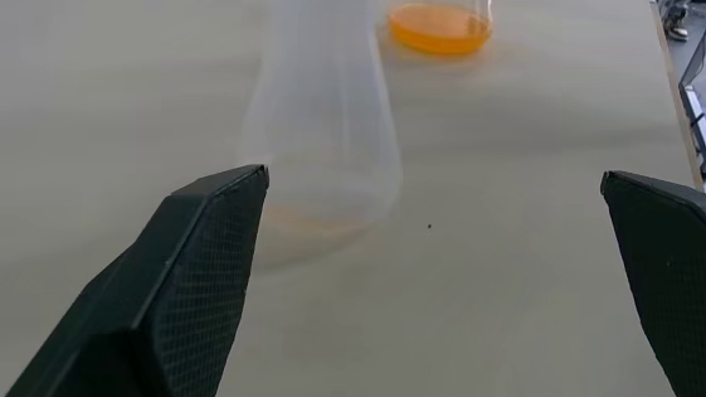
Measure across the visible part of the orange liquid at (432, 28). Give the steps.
Actual span ~ 8.3 cm
Opposite edges: (389, 24), (490, 34)
Span in pixels = sqrt((490 - 389)**2 + (34 - 24)**2) = 101 px
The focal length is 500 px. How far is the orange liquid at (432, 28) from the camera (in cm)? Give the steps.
Depth = focal length * actual span / span in pixels = 500 * 8.3 / 101 = 41.1 cm
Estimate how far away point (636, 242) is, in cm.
8.8
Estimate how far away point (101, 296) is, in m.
0.059
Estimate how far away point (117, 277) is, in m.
0.061
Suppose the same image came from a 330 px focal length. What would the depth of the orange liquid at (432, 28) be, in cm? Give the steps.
Depth = focal length * actual span / span in pixels = 330 * 8.3 / 101 = 27.1 cm
